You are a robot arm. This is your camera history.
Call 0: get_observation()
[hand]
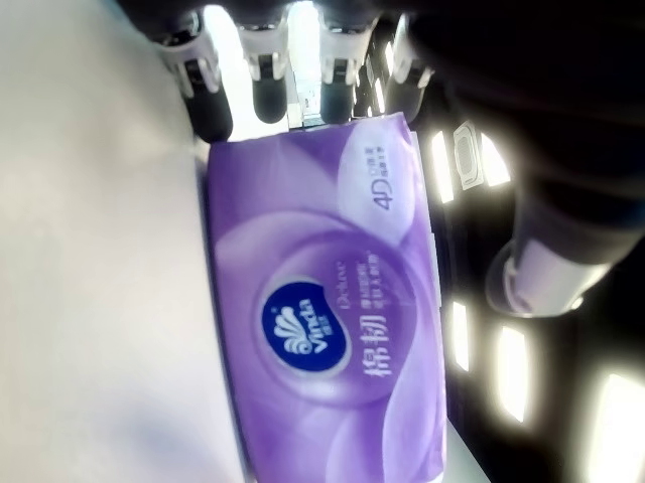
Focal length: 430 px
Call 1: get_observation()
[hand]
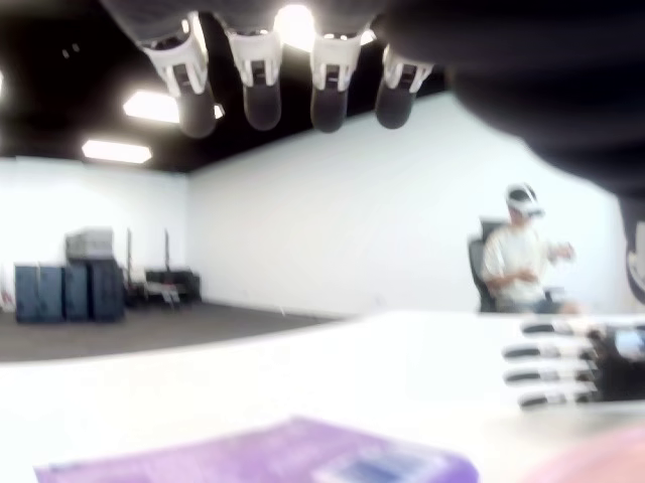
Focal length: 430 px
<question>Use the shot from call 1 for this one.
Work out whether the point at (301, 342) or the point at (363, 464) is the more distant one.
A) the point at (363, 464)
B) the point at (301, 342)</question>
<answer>B</answer>
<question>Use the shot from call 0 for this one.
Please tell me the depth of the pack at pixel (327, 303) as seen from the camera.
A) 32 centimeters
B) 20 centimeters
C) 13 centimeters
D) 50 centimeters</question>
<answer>C</answer>
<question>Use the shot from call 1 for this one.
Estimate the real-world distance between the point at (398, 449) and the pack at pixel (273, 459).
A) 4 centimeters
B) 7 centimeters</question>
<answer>A</answer>
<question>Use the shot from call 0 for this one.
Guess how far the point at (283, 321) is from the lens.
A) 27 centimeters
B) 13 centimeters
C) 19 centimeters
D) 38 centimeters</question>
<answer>B</answer>
